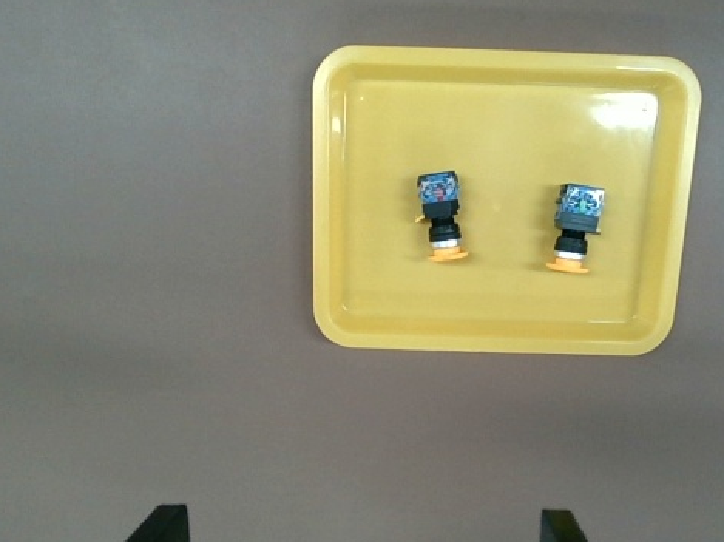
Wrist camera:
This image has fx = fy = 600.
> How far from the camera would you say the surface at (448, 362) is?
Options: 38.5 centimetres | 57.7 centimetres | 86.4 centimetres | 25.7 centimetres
57.7 centimetres
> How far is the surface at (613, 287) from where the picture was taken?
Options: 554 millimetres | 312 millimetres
554 millimetres
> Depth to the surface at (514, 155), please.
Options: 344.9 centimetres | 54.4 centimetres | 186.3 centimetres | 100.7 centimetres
54.4 centimetres
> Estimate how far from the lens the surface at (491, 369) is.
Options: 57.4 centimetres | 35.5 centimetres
57.4 centimetres
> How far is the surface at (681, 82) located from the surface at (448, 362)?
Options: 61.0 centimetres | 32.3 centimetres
32.3 centimetres
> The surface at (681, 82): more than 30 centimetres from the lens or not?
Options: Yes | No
Yes
